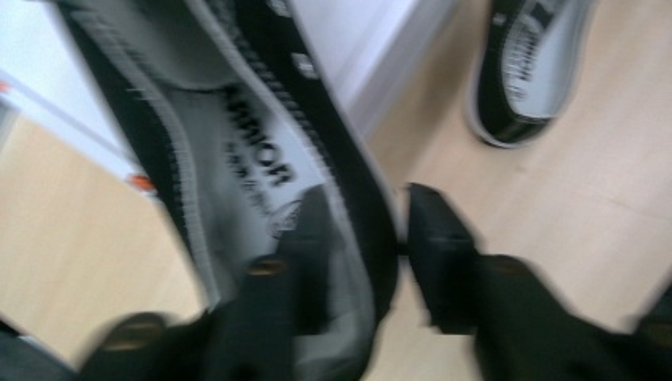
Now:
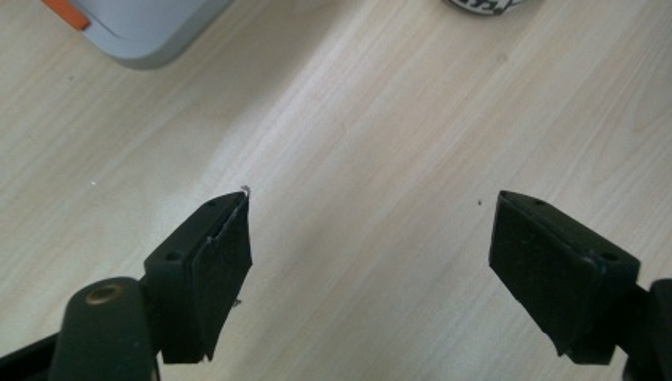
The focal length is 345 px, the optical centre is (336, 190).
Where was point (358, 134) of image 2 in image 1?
hidden
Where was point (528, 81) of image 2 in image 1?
[538, 181]
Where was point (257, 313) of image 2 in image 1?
[392, 328]
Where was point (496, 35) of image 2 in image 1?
[515, 155]
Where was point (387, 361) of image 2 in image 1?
[465, 348]
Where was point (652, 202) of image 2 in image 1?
[627, 246]
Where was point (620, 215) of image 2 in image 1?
[605, 256]
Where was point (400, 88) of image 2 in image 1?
[457, 198]
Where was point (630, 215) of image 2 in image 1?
[612, 255]
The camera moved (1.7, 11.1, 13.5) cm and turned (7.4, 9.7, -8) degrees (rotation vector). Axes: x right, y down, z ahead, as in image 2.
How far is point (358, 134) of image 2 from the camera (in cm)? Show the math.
Match in image 1: hidden, so can't triangulate
Depth ~ 17.6 cm
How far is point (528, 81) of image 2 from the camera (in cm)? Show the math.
Match in image 1: (538, 181)
Lens distortion: small
Without the rotation = (538, 181) rotated by (-7.4, -9.7, 8) degrees = (464, 247)
Disparity in y = 247 - 81 = 166 px
Pixels from centre = 247 - 190 = 57 px
Depth = (focal length * move down - pixels from centre * move ahead) / disparity = (345 * 11.1 - 57 * 13.5) / 166 = (3829.5 - 769.5) / 166 = 3060 / 166 = 18.4 cm
